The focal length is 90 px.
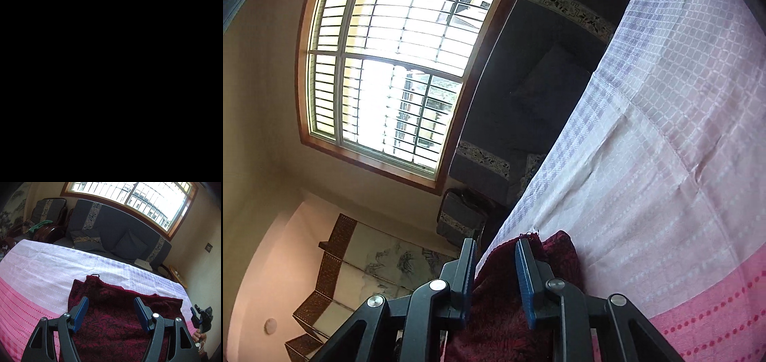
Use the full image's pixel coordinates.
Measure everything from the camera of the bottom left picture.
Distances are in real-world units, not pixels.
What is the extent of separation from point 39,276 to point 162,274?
163.3cm

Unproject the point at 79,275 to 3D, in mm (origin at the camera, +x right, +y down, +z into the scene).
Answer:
(-97, 0, 254)

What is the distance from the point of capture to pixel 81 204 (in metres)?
0.729

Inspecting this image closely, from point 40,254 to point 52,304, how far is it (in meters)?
0.211

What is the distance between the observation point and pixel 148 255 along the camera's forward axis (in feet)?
3.874

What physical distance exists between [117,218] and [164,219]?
1.035 m

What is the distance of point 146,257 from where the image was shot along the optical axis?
119.3 cm

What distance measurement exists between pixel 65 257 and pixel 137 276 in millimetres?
323

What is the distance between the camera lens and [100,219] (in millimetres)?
875

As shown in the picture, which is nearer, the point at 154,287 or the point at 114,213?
the point at 154,287

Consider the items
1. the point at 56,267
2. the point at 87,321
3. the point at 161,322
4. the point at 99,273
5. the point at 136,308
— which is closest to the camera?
the point at 161,322

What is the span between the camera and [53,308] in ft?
0.512

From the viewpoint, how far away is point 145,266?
1145 millimetres

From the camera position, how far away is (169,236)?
3.840ft

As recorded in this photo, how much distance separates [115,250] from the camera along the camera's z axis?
103.6 cm

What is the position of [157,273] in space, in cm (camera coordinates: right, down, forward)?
(78.1, -4.5, 128.0)

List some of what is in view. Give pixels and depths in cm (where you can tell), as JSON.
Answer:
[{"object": "dark red patterned garment", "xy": [117, 322]}, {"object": "pink-and-white cloth", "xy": [41, 281], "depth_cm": 17.9}, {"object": "sofa", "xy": [117, 227], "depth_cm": 93.9}]

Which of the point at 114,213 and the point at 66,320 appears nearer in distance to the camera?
the point at 66,320
